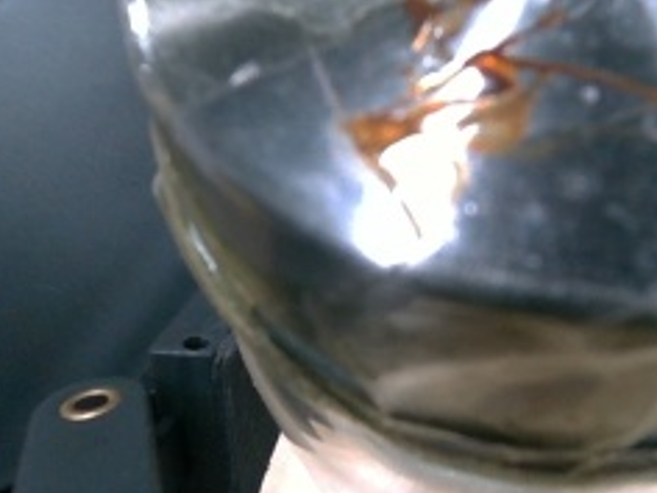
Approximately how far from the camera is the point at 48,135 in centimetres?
23.6

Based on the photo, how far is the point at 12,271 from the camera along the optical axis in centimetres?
20.3

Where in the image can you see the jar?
(549, 188)

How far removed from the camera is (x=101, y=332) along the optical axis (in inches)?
7.26

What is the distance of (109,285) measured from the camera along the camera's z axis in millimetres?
193

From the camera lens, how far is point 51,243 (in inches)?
8.14

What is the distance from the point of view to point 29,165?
0.228 m

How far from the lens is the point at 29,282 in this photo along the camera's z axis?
19.9 centimetres

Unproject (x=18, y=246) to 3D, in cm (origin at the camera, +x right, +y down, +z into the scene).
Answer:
(-9.7, 0.0, 20.8)

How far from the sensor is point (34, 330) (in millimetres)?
189
